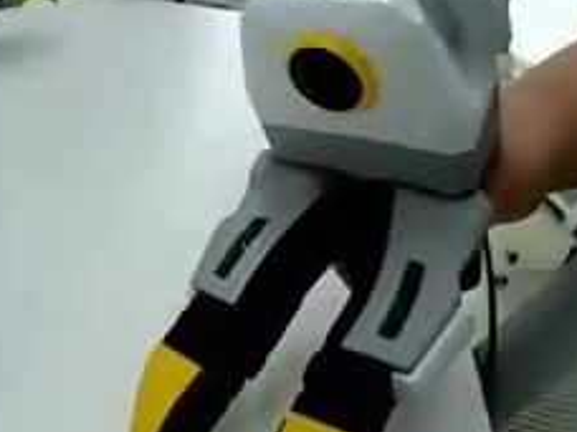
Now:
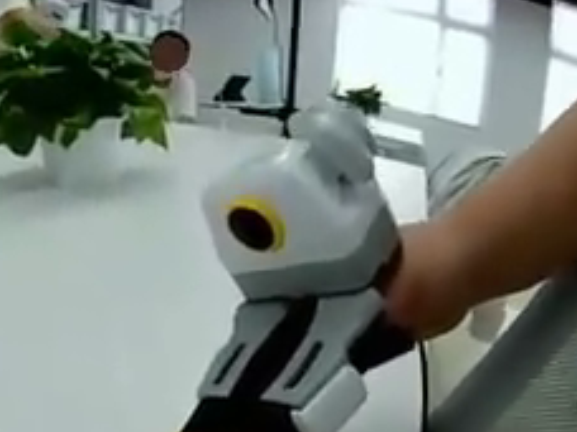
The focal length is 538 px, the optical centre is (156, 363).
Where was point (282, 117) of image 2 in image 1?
out of view
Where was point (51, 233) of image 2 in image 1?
out of view
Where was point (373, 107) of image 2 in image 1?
out of view
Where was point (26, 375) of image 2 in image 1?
out of view
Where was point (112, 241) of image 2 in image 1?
out of view
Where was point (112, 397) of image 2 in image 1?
[23, 378]
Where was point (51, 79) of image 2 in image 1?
out of view
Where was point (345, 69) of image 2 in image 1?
out of view
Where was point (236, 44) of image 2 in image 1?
out of view
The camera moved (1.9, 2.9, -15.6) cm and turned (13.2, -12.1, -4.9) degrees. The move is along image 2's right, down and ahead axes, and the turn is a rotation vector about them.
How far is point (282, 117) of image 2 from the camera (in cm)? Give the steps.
Match in image 1: out of view, so can't triangulate
Depth by eye ≈ 196.2 cm
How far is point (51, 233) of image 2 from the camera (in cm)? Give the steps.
Match in image 1: out of view, so can't triangulate
Depth by eye ≈ 67.7 cm
